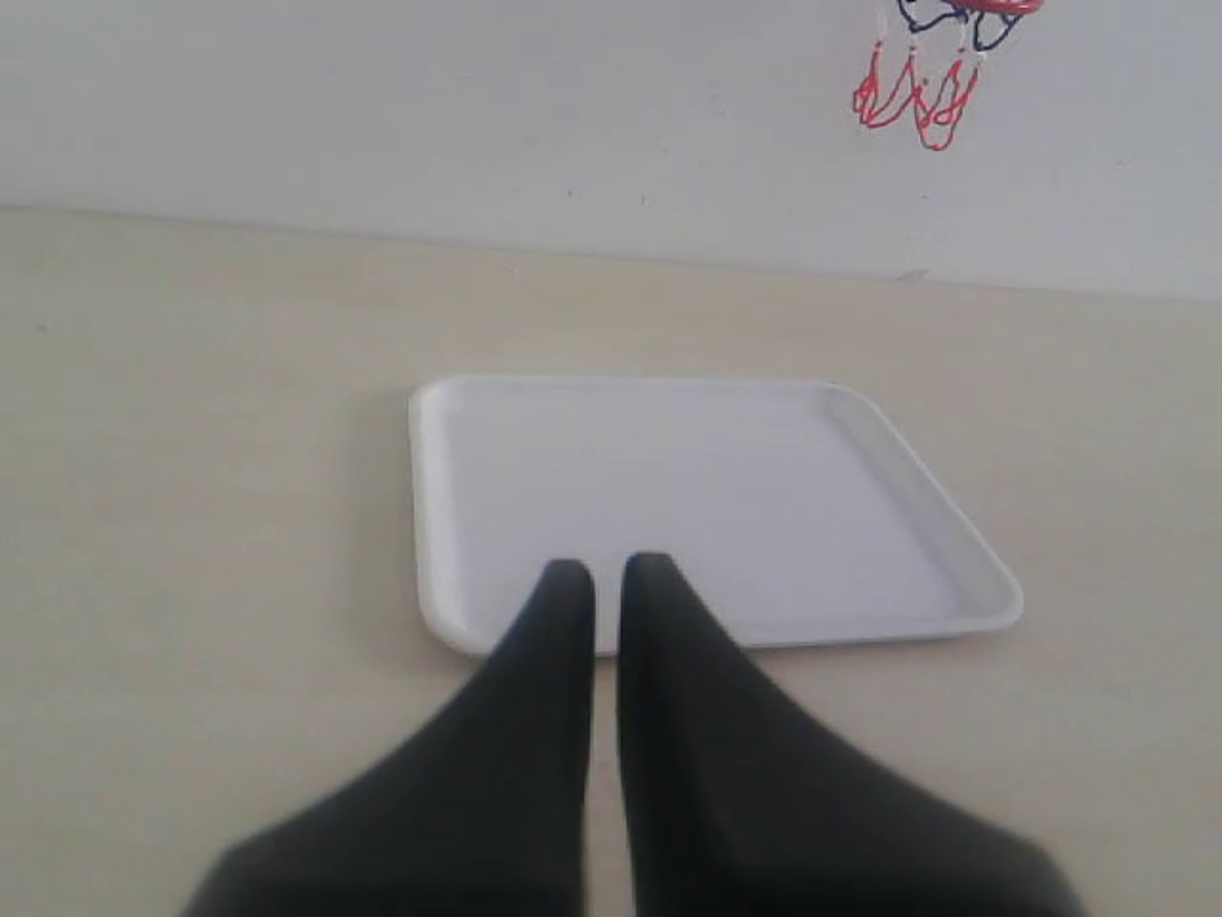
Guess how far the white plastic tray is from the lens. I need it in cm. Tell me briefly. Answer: It's about 45.6 centimetres away.
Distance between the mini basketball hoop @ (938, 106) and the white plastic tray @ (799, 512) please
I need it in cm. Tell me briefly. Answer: Approximately 35.5 centimetres.
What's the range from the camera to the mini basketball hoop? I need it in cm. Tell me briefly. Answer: Roughly 65.5 centimetres.
